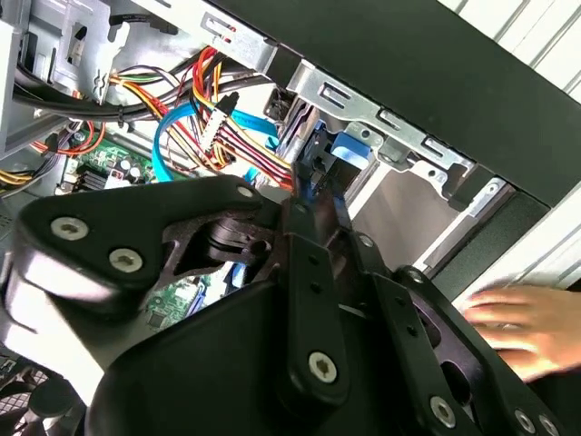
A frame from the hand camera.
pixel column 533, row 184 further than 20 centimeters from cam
No
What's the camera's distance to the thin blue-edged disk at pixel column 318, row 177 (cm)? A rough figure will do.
The thin blue-edged disk at pixel column 318, row 177 sits about 16 centimeters away.
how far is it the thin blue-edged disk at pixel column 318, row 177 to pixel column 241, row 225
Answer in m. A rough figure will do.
Estimated: 0.06 meters.
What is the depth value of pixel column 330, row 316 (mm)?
Somewhere near 77 millimeters.
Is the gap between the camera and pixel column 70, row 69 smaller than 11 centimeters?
No
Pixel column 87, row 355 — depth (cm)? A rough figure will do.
Estimated at 6 centimeters.
